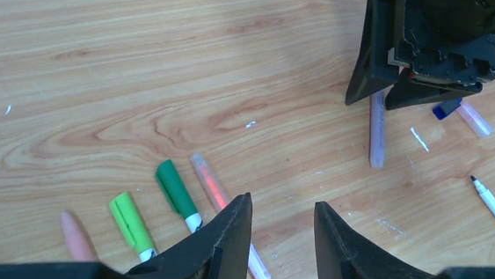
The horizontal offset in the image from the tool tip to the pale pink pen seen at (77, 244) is 13 centimeters to the left.
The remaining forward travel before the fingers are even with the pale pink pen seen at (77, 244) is 1 centimeter.
